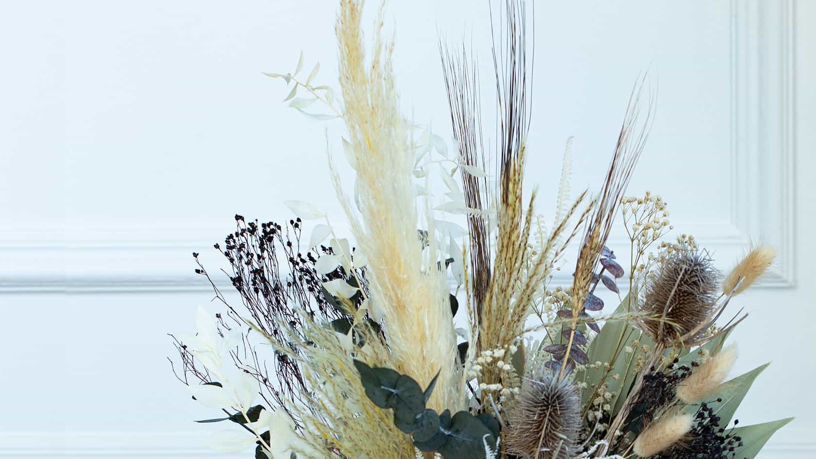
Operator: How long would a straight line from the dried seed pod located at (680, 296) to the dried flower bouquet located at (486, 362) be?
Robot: 138 mm
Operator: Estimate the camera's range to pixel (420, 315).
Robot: 1152 mm
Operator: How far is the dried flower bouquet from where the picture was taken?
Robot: 1185 mm
